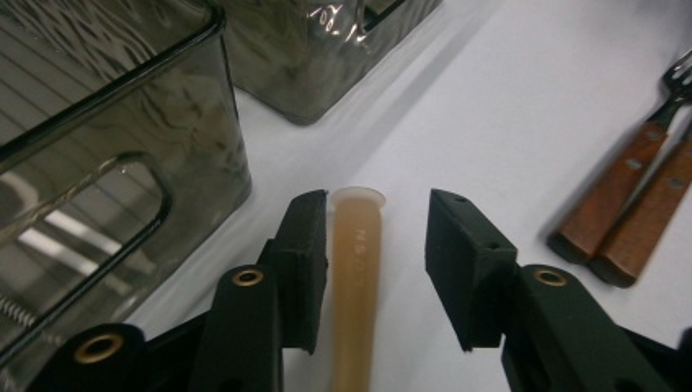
### How far off is point (297,245) from whoever took this picture? [centimetres] Format: JSON
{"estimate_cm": 7.5}

### What distance is point (232,160) from the camera at? [centimetres] Format: JSON
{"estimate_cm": 12.1}

### What's the range from the camera to point (638,67)? [centimetres] Format: JSON
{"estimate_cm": 21.5}

### please estimate depth for point (642,366)
[centimetres] Format: JSON
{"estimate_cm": 4.7}

### distance from point (232,160) to point (638,67)? [centimetres] Format: JSON
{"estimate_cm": 24.7}

### Which of the two, point (441,317) or point (206,360), is further from the camera? Format: JSON
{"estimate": "point (441,317)"}

### depth of point (557,61)
[centimetres] Format: JSON
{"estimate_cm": 21.1}

